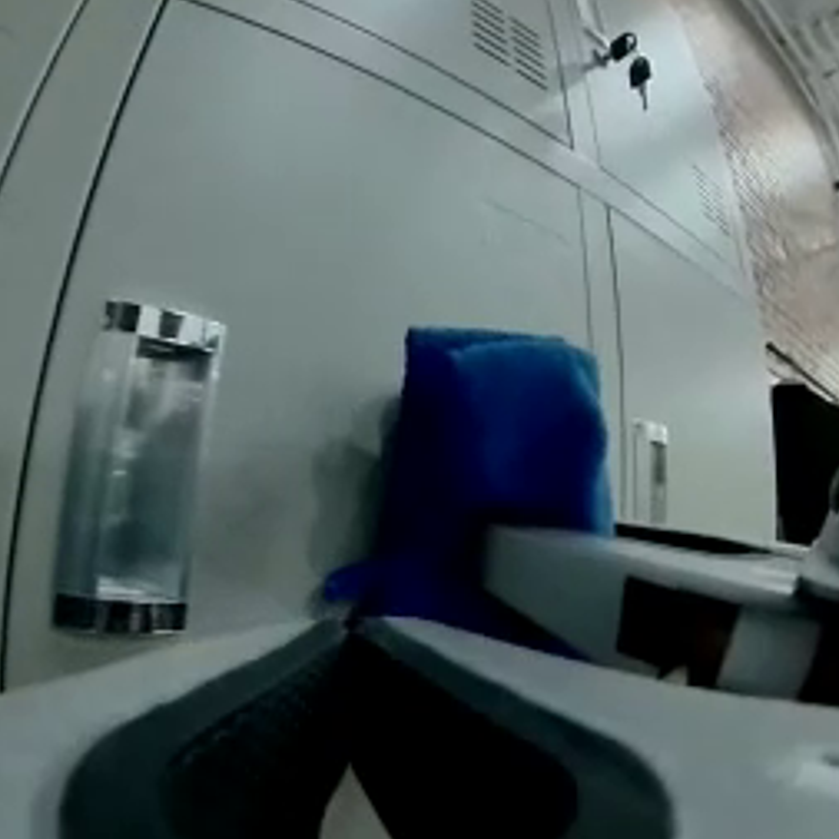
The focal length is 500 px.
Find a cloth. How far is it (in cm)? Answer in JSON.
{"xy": [489, 475], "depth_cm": 15.2}
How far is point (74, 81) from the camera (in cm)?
15.7
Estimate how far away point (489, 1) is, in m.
0.294
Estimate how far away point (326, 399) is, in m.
0.187
